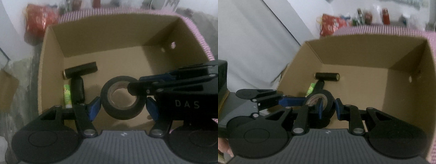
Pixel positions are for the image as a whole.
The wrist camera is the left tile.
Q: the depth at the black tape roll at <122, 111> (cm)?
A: 11.9 centimeters.
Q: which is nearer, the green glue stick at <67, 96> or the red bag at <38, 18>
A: The green glue stick.
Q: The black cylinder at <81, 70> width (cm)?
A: 2.2 centimeters.
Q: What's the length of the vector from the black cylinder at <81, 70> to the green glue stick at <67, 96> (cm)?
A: 6.1 centimeters.
